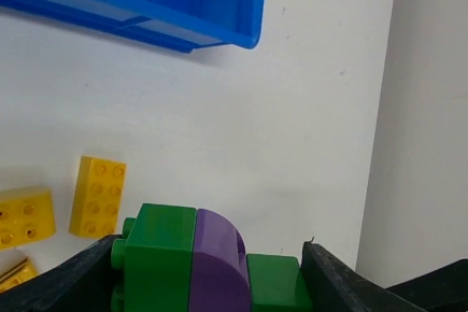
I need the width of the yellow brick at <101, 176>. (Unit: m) ~0.036 m.
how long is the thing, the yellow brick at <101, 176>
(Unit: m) ~0.061 m.
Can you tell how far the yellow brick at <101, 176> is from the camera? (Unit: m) ~0.335 m.
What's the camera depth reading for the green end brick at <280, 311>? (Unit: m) ~0.127 m.
